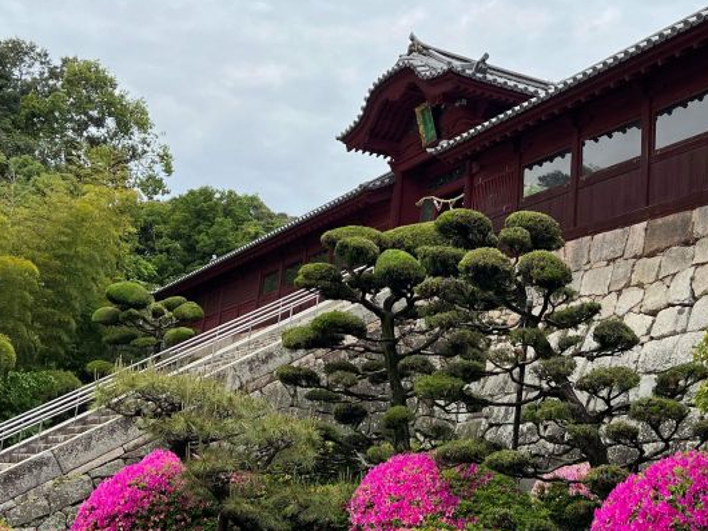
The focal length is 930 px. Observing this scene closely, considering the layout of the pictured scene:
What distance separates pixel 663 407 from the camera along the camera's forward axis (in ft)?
25.5

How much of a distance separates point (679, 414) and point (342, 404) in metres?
4.81

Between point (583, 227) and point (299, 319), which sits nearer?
point (583, 227)

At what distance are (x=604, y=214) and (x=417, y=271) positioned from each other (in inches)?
134

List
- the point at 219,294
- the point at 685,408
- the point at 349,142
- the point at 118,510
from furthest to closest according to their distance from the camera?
the point at 219,294
the point at 349,142
the point at 118,510
the point at 685,408

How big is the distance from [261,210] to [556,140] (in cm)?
2941

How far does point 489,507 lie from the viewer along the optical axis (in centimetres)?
800

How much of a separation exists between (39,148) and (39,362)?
21.3m

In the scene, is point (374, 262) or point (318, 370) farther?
point (318, 370)

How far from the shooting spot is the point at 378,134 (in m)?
19.6

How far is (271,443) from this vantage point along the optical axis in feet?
29.7

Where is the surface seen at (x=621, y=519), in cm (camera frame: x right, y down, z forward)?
(170, 162, 590)

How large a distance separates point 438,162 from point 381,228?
8.34 ft

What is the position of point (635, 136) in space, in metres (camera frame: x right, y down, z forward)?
(3.74, -1.71, 12.11)

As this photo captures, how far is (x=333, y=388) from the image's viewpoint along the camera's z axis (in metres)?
11.4

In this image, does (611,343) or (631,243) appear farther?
(631,243)

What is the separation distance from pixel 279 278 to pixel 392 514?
16557 mm

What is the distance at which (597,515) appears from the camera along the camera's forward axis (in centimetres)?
627

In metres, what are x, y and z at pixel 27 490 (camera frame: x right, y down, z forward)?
(-4.05, 2.79, 11.97)

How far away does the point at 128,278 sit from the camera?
3161cm

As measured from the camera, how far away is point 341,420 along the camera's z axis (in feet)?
35.6

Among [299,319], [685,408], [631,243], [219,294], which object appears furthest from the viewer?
[219,294]

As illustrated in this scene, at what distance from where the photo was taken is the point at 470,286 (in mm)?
9144
